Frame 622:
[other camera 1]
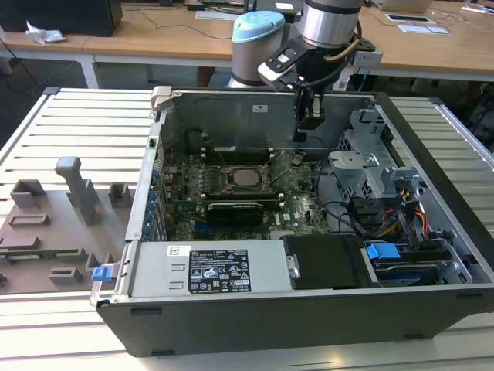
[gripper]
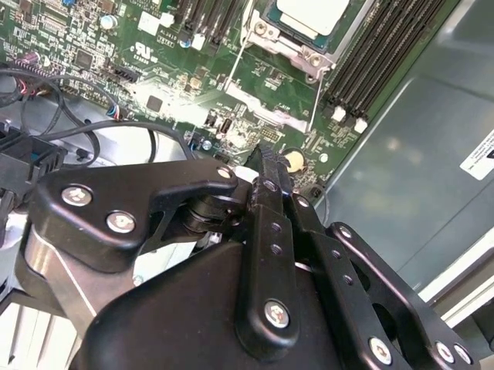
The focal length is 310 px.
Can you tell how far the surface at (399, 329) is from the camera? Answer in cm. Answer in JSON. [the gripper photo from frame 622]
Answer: {"answer_cm": 9}
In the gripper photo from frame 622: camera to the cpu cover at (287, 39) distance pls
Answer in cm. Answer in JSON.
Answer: {"answer_cm": 22}
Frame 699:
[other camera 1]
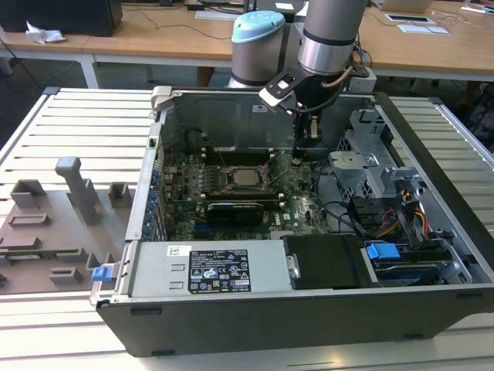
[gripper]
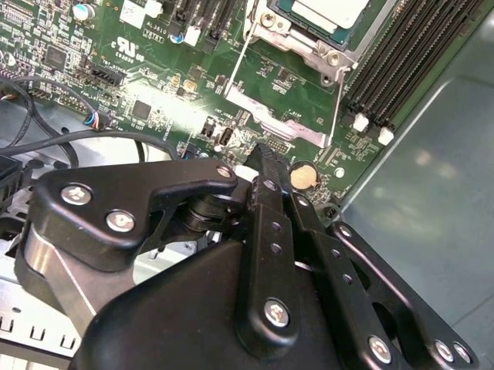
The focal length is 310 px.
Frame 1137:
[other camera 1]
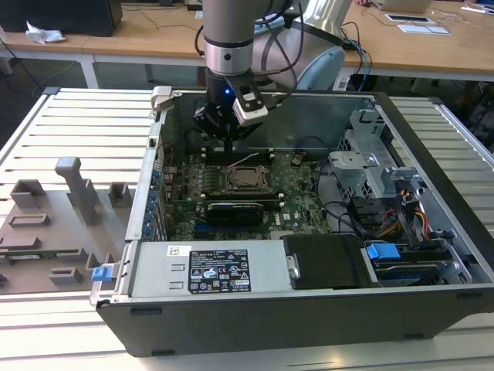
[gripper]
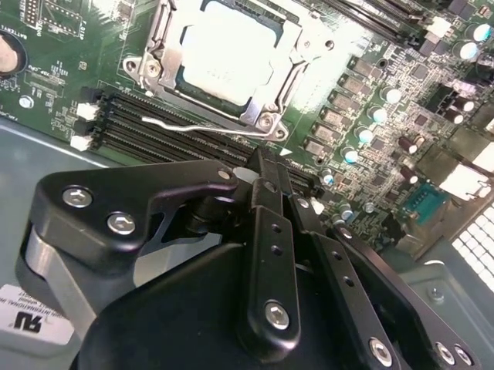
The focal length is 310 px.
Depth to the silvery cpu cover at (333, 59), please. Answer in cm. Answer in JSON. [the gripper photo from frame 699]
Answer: {"answer_cm": 19}
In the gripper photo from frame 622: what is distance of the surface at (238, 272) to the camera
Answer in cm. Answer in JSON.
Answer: {"answer_cm": 8}
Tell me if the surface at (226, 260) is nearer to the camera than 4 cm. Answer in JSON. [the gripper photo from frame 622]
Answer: {"answer": false}
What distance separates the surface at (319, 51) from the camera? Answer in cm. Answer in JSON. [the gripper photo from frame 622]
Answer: {"answer_cm": 22}
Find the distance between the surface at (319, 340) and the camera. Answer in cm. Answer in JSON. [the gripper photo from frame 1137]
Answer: {"answer_cm": 7}
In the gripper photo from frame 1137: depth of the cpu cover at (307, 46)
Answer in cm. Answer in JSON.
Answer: {"answer_cm": 16}
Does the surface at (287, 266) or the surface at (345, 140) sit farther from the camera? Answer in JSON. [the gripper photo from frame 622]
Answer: {"answer": "surface at (345, 140)"}
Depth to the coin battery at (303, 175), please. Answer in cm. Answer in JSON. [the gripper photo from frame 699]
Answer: {"answer_cm": 22}
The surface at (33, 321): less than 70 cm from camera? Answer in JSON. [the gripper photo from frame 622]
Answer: {"answer": true}
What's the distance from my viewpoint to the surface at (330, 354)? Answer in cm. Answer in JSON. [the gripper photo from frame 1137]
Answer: {"answer_cm": 7}
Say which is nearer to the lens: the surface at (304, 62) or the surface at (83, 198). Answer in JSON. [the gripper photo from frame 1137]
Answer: {"answer": "surface at (83, 198)"}
